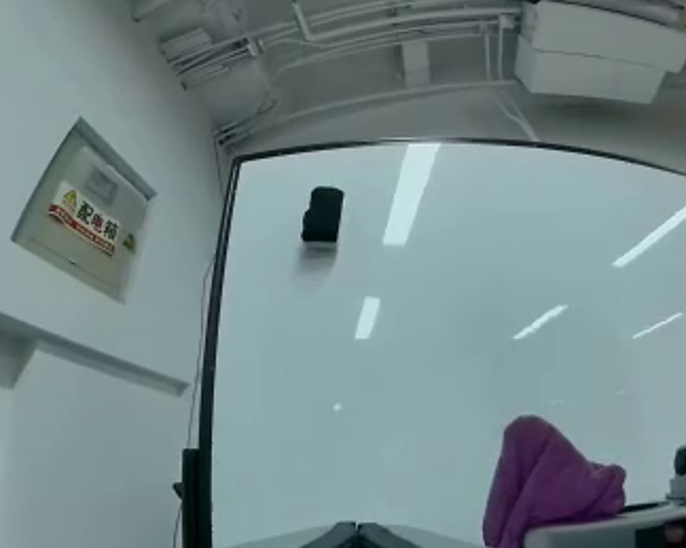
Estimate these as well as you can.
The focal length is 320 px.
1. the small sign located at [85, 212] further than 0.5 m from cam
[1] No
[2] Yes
2
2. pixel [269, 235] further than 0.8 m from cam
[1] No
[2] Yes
1
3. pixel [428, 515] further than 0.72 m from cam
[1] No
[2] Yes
1
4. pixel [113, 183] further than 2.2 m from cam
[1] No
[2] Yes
1
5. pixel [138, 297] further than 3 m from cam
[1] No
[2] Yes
1
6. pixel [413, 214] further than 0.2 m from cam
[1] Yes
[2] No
1
